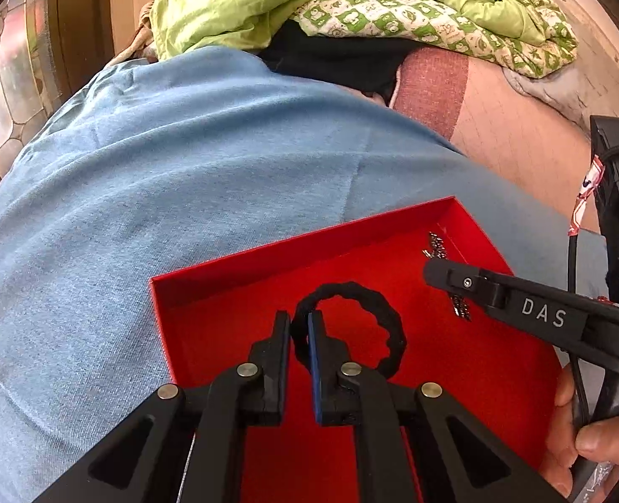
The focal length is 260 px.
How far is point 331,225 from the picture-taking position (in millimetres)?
199

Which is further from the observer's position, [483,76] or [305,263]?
[483,76]

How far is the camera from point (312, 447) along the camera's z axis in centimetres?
10.6

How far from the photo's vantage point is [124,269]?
134 millimetres

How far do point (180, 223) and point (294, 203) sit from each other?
87 millimetres

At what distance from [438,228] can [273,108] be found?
0.21m

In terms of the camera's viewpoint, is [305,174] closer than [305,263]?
No

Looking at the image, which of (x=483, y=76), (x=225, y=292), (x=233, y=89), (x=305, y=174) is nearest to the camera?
(x=225, y=292)

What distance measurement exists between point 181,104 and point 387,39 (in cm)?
33.5

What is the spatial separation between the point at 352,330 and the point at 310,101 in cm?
25.5

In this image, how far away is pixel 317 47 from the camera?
12.99 inches

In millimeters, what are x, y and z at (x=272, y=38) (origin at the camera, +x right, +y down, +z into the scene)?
(-60, -366, 331)

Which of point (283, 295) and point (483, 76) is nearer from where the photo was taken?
point (283, 295)

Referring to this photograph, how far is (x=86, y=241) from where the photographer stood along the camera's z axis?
0.437 ft

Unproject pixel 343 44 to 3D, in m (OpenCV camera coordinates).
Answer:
(0.059, -0.339, 0.321)

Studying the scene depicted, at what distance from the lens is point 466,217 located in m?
0.19

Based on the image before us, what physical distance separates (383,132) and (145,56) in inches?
18.70

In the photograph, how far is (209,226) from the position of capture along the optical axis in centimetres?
16.9

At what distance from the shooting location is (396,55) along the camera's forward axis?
329 millimetres

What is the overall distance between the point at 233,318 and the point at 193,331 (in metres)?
0.02

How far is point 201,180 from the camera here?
0.18 metres

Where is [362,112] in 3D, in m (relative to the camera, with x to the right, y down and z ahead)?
(0.072, -0.185, 0.304)

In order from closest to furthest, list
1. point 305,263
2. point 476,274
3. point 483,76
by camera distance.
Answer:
point 476,274 → point 305,263 → point 483,76
